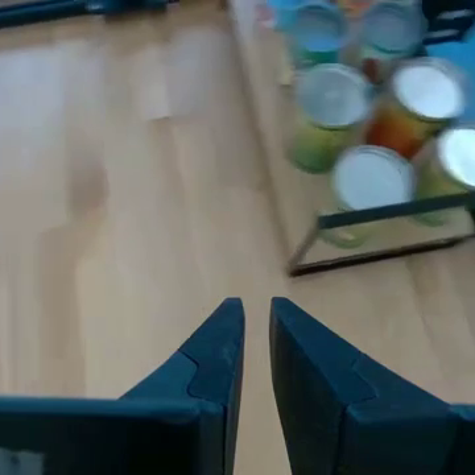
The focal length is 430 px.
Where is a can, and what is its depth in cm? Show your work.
Pixel: (424, 100)
Endpoints: (386, 93), (451, 121)
Apparent size = √((451 - 386)² + (121 - 93)²) = 71 px
True size ≈ 6.5 cm
Distance from the camera = focal length × true size / apparent size = 430 × 6.5 / 71 = 39.4 cm
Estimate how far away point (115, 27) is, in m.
0.600
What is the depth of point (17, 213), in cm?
51.6
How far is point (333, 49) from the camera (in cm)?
42.8
